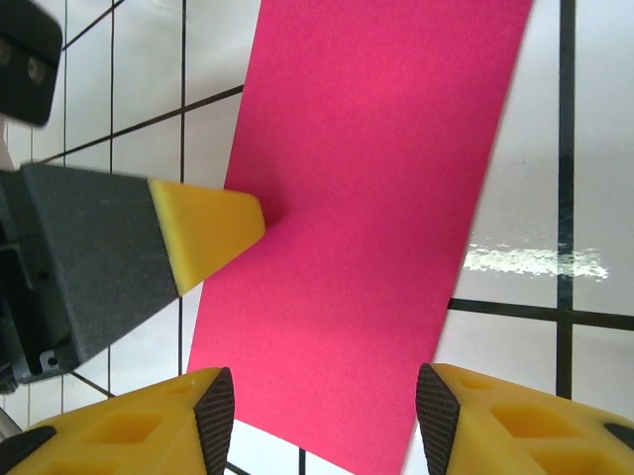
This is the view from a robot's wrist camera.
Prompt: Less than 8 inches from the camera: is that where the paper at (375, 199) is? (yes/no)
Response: Yes.

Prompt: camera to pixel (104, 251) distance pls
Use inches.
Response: Around 4.3 inches.

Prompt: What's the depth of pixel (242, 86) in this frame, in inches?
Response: 8.0 inches, roughly.

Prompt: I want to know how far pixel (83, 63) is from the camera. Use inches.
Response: It's about 13.2 inches away.

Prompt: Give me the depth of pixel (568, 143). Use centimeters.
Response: It's roughly 11.2 centimeters from the lens.

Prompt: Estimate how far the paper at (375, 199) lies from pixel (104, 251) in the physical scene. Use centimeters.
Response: Estimated: 9.5 centimeters.

